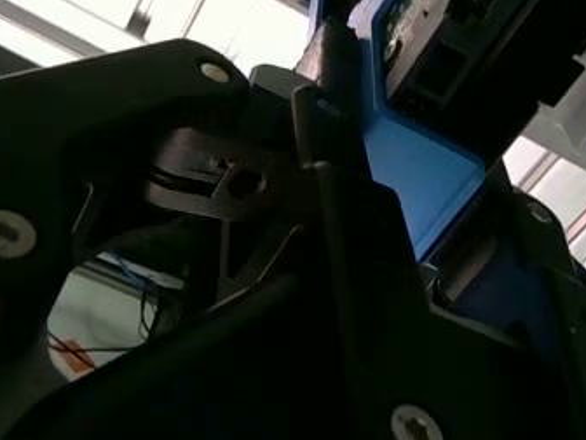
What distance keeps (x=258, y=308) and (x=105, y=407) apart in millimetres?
22

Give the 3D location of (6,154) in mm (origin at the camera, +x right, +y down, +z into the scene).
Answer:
(-32, -7, 79)

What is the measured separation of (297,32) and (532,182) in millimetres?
137

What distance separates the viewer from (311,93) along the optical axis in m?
0.116

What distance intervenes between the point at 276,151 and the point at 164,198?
19 millimetres

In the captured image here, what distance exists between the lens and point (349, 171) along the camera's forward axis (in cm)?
9.8

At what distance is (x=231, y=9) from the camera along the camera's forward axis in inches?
11.54

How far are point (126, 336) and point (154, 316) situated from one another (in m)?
0.138

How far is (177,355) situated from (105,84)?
0.143 feet

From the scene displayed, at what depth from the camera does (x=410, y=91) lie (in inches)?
5.03

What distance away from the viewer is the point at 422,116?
5.07 inches

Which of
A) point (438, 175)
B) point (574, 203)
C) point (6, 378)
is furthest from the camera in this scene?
point (574, 203)

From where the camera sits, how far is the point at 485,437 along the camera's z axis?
7.6cm

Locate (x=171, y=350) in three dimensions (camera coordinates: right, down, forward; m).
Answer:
(-0.012, 0.013, 0.072)

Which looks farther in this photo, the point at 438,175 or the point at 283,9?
the point at 283,9

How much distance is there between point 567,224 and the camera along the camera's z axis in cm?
34.6

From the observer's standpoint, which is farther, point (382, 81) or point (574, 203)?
point (574, 203)

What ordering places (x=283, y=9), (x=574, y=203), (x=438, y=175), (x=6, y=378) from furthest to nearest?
1. (x=574, y=203)
2. (x=283, y=9)
3. (x=438, y=175)
4. (x=6, y=378)

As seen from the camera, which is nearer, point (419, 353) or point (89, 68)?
point (419, 353)

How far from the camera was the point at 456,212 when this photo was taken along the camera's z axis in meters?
0.134

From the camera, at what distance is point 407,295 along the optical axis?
0.266 feet

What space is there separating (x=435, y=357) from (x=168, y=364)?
2.8 centimetres

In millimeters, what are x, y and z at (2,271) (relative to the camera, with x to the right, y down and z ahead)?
(-27, 5, 68)
